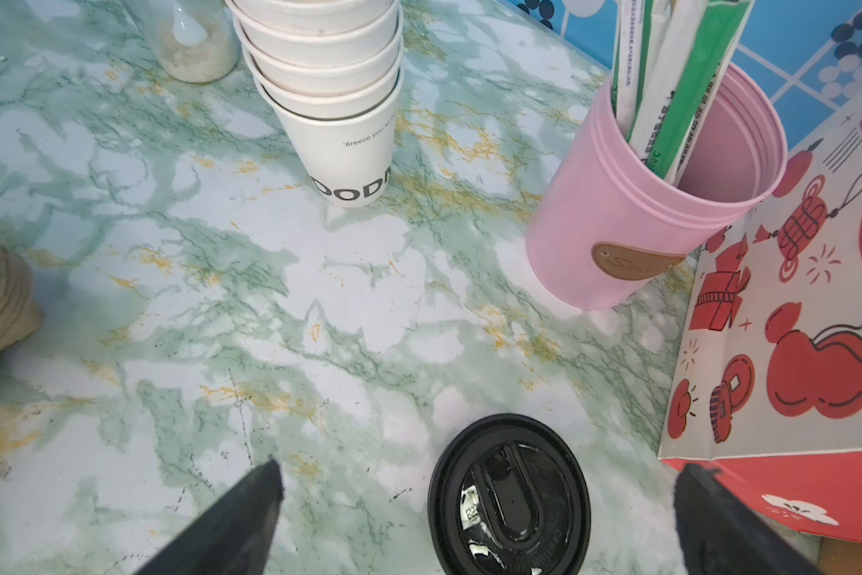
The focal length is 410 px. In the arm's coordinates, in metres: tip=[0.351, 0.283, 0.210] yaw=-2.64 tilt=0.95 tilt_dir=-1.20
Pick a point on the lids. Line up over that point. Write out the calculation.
Lids: pixel (511, 530)
Where the gripper would land: (419, 477)
Gap right in the picture ≈ 0.046 m
Gap up in the picture ≈ -0.023 m
Picture right, in the arm's axes = (cos(yaw), sin(yaw)) = (cos(-2.64), sin(-2.64)) = (-0.877, -0.481)
Picture up, in the arm's axes = (-sin(yaw), cos(yaw)) = (0.481, -0.877)
Move = gap right × picture right + gap up × picture up = 0.046 × (-0.877, -0.481) + (-0.023) × (0.481, -0.877) = (-0.051, -0.002) m
Target = tip + move = (0.351, 0.283) + (-0.051, -0.002) = (0.300, 0.281) m
Distance to move = √((-0.051)² + (-0.002)²) = 0.051 m
Lined up before the move (within 0.02 m)? 0.051 ≥ 0.02, so no
